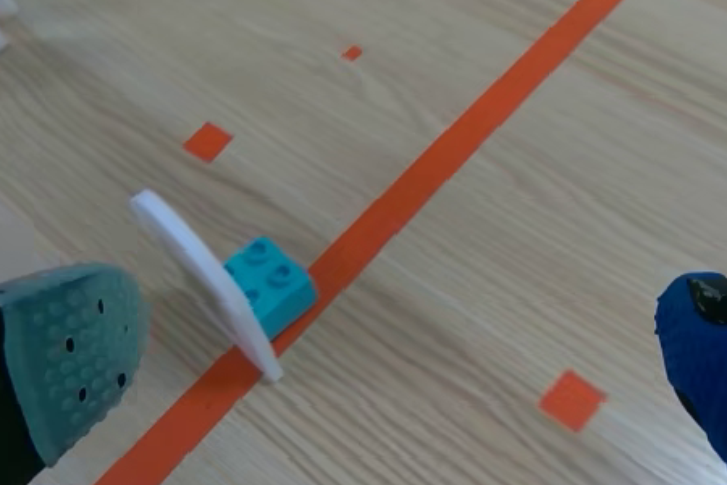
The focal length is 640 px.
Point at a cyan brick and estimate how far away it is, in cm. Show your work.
Position in the image: (277, 288)
Endpoints: (250, 244), (296, 317)
Apparent span = √((296 - 250)² + (317 - 244)²) = 86 px
Physical span ≈ 3.5 cm
Distance = focal length × physical span / apparent span = 640 × 3.5 / 86 = 26.0 cm
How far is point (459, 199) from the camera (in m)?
0.29
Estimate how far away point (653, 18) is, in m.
0.35
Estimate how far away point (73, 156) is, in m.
0.31
